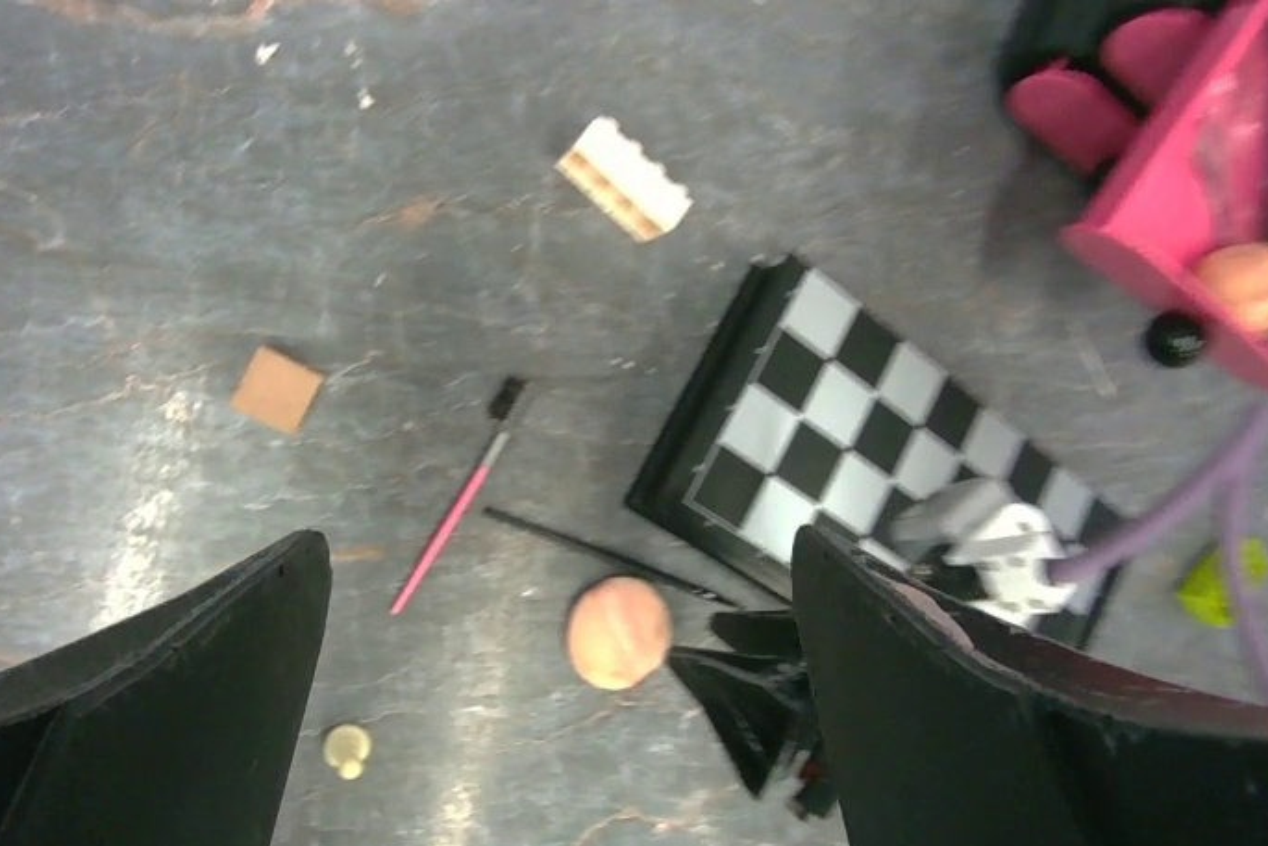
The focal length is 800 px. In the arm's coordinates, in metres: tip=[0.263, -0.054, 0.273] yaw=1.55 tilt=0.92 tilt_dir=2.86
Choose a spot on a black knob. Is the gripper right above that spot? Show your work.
Black knob: pixel (1174, 337)
Going straight down, the gripper lands at: (389, 483)
Offset right in the picture: about 0.380 m
Offset up in the picture: about 0.072 m
Picture right, in the arm's axes = (cos(yaw), sin(yaw)) = (cos(1.55), sin(1.55)) = (0.021, 1.000)
Picture up, in the arm's axes = (-sin(yaw), cos(yaw)) = (-1.000, 0.021)
Move = offset right * picture right + offset up * picture up = 0.380 * (0.021, 1.000) + 0.072 * (-1.000, 0.021) = (-0.064, 0.382) m
Target = tip + move = (0.263, -0.054) + (-0.064, 0.382) = (0.199, 0.328) m
Length of the move = sqrt((-0.064)^2 + 0.382^2) = 0.387 m
Lined up (within 0.02 m)? 0.387 >= 0.02, so no
